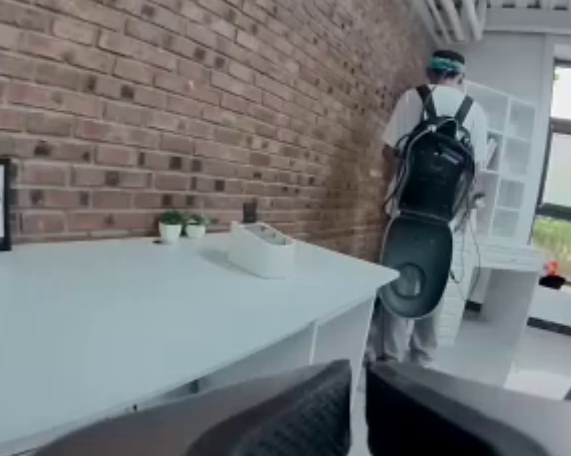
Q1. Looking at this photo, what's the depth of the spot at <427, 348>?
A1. Approx. 1.60 metres

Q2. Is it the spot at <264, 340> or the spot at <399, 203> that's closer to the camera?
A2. The spot at <264, 340>

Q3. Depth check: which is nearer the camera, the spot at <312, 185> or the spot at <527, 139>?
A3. The spot at <312, 185>

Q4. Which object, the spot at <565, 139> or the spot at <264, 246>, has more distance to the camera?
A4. The spot at <565, 139>

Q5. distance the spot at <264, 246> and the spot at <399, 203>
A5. Approx. 0.80 metres

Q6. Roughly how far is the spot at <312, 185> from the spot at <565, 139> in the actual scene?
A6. Approx. 2.82 metres

